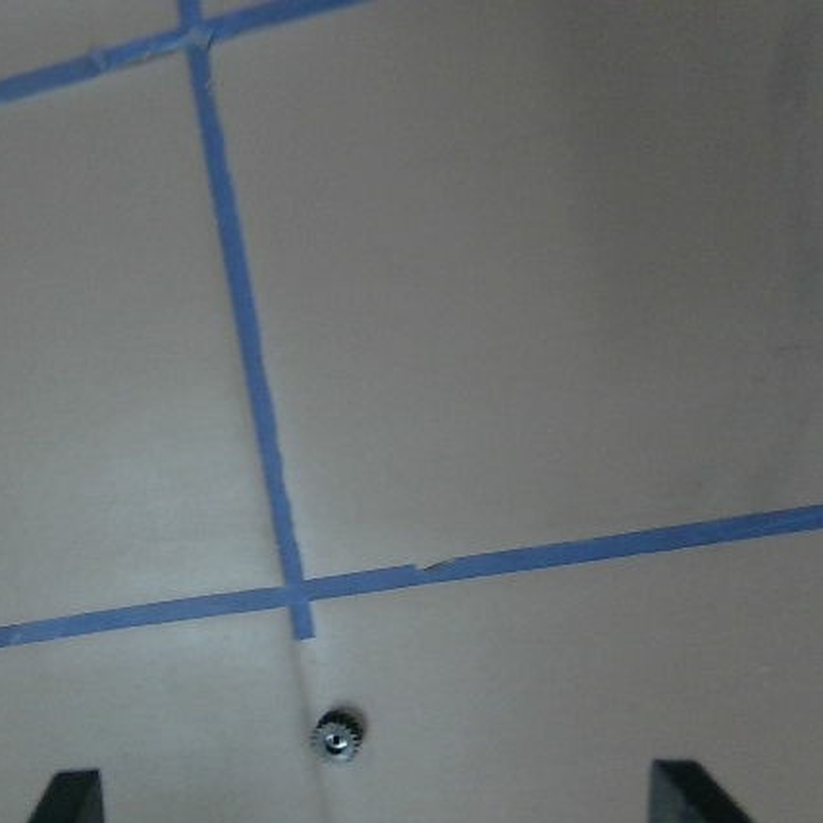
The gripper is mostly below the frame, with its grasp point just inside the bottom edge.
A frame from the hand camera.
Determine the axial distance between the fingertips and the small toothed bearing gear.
23.8 cm along the approach axis.

